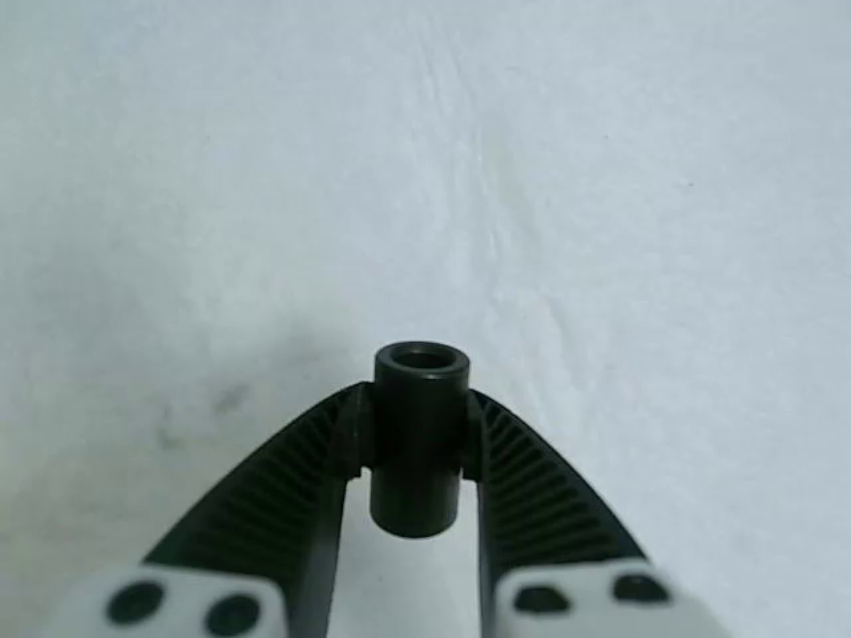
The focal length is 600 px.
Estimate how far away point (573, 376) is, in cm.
17.6
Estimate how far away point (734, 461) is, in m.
0.168
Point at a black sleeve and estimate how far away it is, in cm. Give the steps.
Pixel: (420, 433)
Edge pixels: (419, 537), (423, 342)
Span in the image = √((423 - 419)² + (537 - 342)²) = 195 px
True span ≈ 4.4 cm
Depth = focal length · true span / span in the image = 600 · 4.4 / 195 = 13.5 cm
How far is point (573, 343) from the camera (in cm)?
17.7
